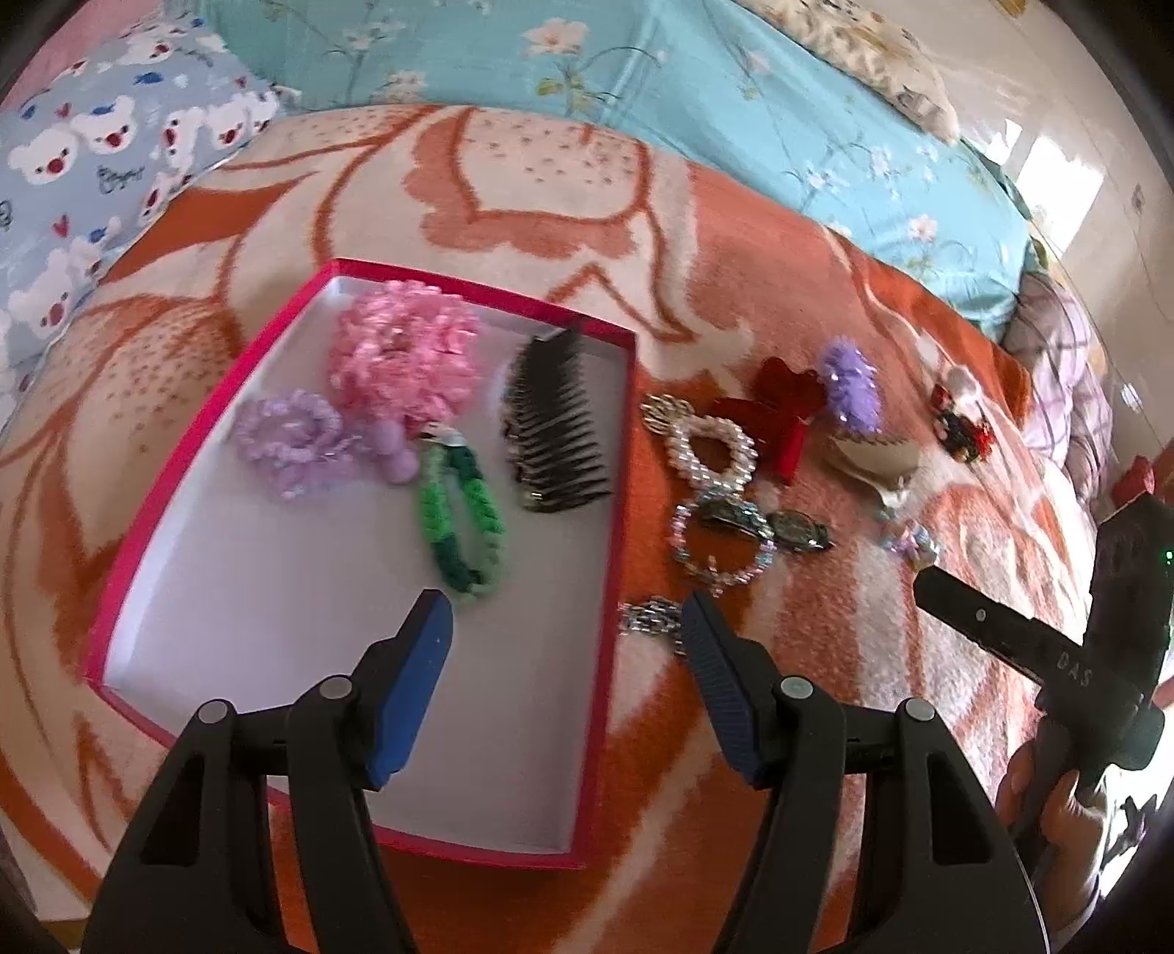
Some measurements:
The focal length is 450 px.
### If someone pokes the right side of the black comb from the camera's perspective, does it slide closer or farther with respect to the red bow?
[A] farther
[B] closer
A

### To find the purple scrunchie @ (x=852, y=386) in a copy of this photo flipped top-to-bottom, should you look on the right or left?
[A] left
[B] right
B

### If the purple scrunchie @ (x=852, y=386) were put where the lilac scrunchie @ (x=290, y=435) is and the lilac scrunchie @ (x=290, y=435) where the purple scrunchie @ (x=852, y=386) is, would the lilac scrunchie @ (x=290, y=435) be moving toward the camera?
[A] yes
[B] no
B

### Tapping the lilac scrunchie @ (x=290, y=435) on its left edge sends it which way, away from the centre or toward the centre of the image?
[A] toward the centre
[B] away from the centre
A

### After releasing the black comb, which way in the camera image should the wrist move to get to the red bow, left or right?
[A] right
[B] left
A

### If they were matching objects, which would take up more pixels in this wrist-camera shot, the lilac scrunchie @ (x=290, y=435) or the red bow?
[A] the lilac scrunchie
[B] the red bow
A

